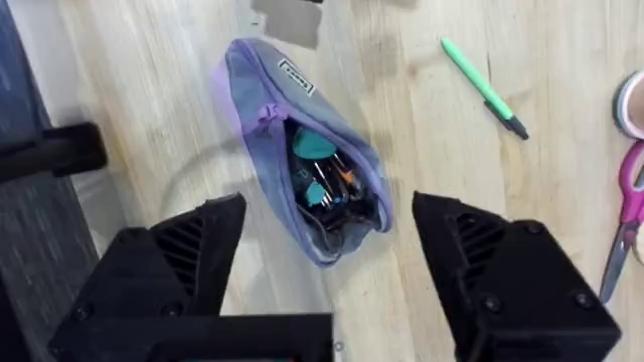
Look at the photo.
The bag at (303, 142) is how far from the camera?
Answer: ~34.2 centimeters
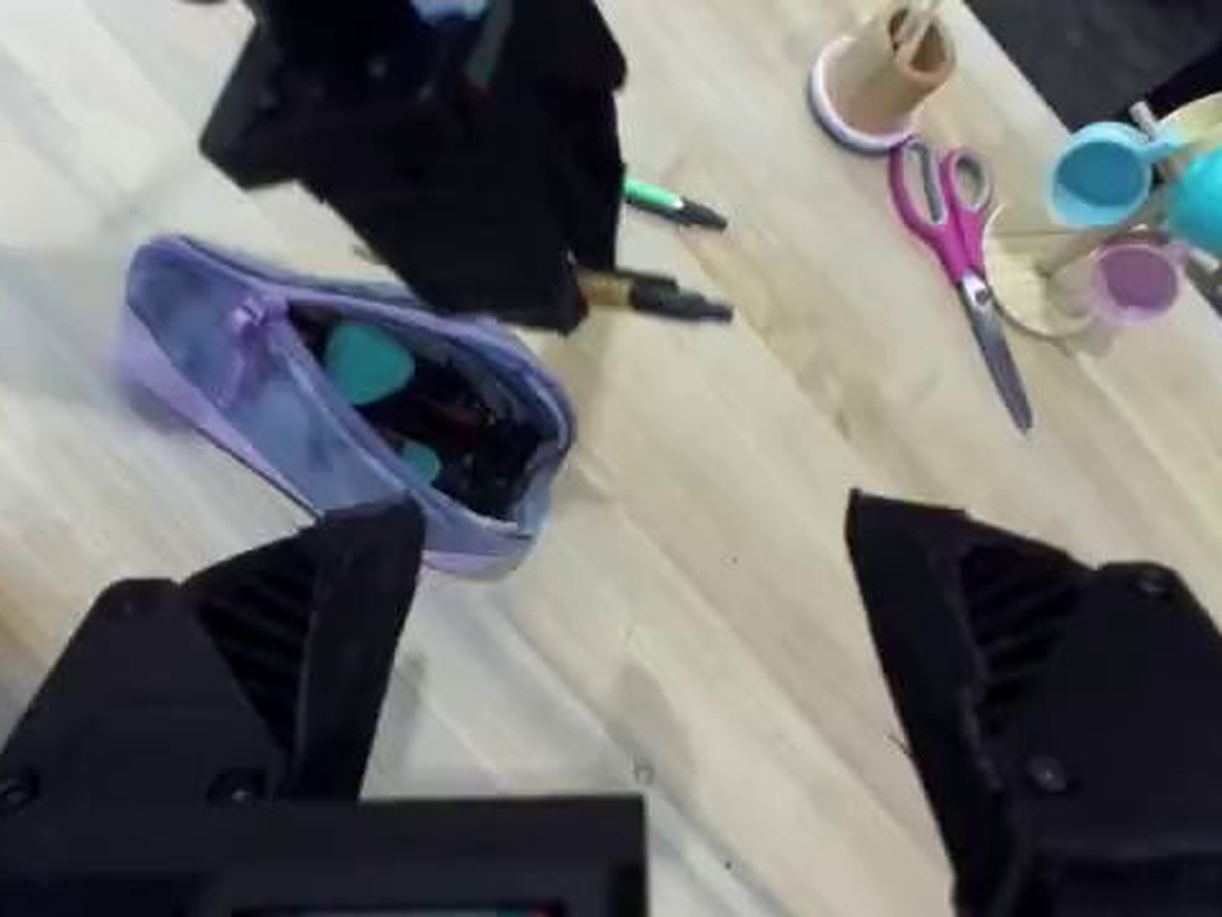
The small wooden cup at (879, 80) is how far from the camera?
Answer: ~57.1 centimeters
